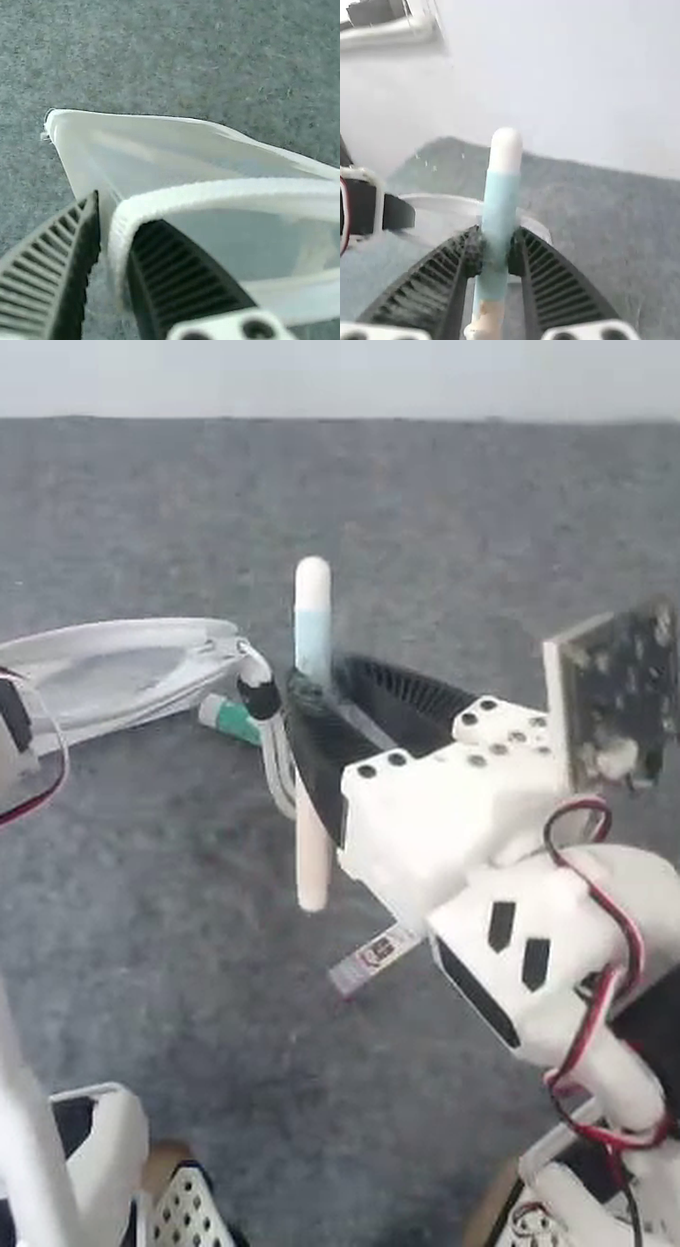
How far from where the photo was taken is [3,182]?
27.4cm

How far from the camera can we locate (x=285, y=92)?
1.101 feet

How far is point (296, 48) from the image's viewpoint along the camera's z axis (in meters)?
0.347

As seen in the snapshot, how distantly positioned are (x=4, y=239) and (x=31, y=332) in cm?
20.7

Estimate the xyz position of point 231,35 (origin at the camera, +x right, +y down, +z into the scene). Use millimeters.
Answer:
(52, -114, 337)

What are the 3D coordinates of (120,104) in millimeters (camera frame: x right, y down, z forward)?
(-38, -51, 304)

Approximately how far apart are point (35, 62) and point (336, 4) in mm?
271

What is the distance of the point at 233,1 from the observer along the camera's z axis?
0.344m

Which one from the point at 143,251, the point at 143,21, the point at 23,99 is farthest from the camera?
the point at 143,21

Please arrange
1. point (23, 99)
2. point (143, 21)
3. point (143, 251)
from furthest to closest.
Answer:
1. point (143, 21)
2. point (23, 99)
3. point (143, 251)

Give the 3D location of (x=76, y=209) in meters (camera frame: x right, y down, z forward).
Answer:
(-0.031, 0.013, 0.129)

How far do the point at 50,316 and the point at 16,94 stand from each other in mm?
240

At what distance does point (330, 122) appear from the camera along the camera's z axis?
338 mm

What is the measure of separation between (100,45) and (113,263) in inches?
9.21

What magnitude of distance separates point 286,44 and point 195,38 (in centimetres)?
8.1

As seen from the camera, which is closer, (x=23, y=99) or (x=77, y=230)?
(x=77, y=230)

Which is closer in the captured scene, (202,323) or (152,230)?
(202,323)

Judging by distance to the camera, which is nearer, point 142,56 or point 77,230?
point 77,230

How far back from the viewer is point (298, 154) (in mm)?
325

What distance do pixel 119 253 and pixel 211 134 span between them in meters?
0.204

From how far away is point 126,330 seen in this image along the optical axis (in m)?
0.274

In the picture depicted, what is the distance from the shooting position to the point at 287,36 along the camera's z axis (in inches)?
13.68

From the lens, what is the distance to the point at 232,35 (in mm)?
337
